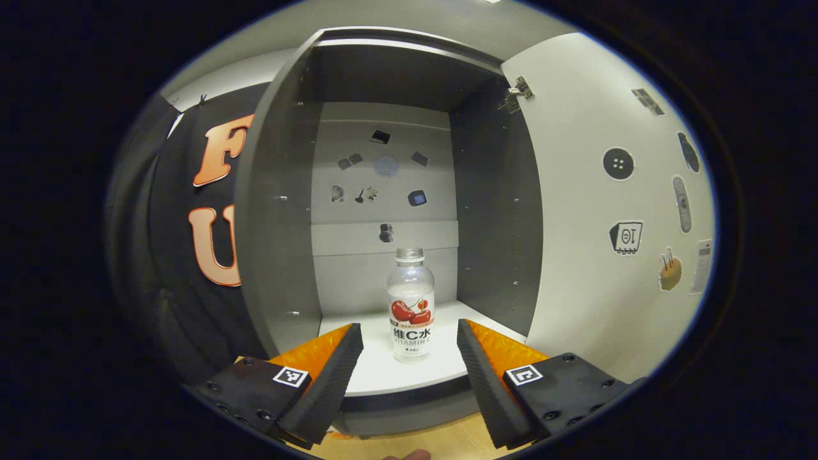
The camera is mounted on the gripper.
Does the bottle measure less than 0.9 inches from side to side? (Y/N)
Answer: N.
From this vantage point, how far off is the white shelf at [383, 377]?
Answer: 8.7 inches.
